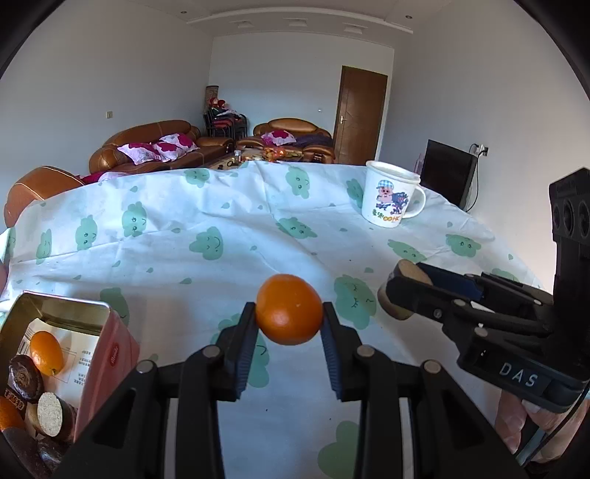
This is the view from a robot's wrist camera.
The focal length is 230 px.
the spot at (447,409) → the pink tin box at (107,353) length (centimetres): 17.3
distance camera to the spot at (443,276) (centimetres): 13.1
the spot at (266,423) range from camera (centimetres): 11.3
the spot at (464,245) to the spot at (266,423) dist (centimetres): 36.4
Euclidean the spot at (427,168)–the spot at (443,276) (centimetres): 205.7
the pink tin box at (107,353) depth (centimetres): 9.6
